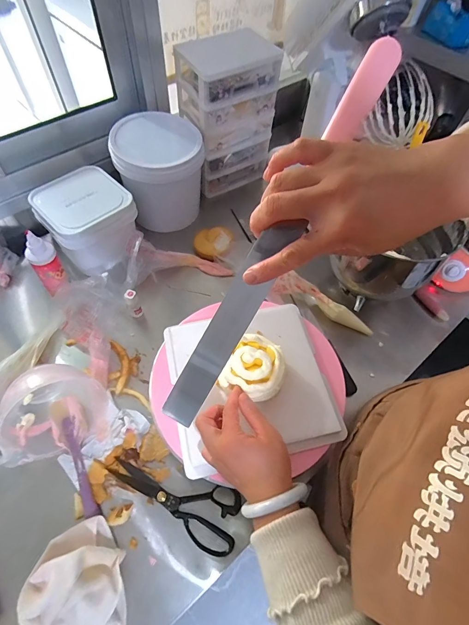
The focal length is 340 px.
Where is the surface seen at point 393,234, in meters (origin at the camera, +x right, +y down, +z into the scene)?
(0.118, -0.058, 0.252)

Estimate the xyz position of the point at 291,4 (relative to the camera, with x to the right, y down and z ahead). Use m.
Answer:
(0.149, -0.802, 0.886)

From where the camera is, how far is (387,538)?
28.3cm

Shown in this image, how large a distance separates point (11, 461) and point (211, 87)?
0.770m

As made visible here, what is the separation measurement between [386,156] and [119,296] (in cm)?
53.3

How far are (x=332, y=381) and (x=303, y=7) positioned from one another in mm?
993

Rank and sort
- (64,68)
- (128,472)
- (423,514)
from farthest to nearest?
(64,68), (128,472), (423,514)

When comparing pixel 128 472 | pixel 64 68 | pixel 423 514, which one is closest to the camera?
pixel 423 514

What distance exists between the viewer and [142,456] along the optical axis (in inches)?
22.16

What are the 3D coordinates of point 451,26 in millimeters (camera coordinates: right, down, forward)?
(469, -618, 734)

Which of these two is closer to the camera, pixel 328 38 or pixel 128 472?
pixel 128 472

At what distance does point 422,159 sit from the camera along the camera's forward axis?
0.793 ft

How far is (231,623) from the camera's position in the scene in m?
1.027

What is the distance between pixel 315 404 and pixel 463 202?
33.0 centimetres

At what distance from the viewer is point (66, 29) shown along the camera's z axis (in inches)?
57.69

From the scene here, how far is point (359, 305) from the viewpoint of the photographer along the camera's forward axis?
2.446ft

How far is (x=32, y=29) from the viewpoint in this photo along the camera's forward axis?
160.7 centimetres

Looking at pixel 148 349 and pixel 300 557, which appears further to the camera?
pixel 148 349

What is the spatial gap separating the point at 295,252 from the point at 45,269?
1.812 ft

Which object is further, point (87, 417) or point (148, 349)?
point (148, 349)

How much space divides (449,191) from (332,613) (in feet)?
1.206

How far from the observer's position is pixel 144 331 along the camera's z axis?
73.4 centimetres

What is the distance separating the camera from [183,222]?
2.752 ft
